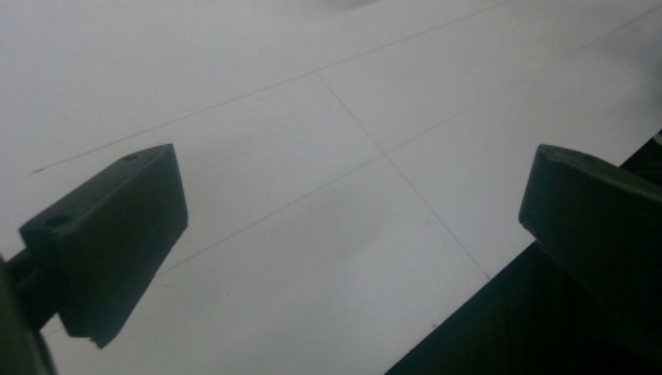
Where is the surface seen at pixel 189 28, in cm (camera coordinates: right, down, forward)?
(-11.6, -13.1, 27.7)

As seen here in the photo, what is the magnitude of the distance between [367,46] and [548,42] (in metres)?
0.206

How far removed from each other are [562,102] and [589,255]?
0.301 metres

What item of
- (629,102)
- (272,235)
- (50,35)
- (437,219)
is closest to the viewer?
(272,235)

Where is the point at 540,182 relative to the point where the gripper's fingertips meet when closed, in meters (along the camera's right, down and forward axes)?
(0.047, 0.003, -0.025)

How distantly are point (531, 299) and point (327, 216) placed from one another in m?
0.138

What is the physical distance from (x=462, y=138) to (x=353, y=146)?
9.1 centimetres

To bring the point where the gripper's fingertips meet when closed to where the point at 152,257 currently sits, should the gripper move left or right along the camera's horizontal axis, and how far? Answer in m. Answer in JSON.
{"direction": "left", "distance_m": 0.043}

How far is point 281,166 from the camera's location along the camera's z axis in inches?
8.93

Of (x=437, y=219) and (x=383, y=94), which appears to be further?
(x=383, y=94)

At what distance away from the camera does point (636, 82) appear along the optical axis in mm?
346

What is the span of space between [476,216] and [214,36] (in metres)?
0.247

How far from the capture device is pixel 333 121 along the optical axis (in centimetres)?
25.4

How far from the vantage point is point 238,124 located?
0.238 m

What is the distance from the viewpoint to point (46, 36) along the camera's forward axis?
0.814 feet

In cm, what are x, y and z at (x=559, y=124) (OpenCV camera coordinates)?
(20.0, -5.6, 29.5)

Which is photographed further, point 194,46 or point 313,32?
point 313,32

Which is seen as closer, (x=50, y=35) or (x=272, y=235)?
(x=272, y=235)

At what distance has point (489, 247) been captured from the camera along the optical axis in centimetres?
22.3

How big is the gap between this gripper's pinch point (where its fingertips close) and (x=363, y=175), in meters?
0.128

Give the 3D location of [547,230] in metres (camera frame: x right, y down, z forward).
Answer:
(0.053, 0.010, 0.082)

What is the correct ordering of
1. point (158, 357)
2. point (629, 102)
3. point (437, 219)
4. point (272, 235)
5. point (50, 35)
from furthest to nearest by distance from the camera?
point (629, 102)
point (50, 35)
point (437, 219)
point (272, 235)
point (158, 357)

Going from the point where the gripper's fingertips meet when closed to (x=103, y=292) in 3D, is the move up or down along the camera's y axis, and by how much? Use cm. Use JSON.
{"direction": "down", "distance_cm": 2.3}

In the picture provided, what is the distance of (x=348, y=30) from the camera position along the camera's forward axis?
0.309m

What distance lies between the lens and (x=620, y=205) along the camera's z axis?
65 mm

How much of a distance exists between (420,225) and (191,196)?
0.146m

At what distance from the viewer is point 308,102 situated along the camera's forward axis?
0.259 m
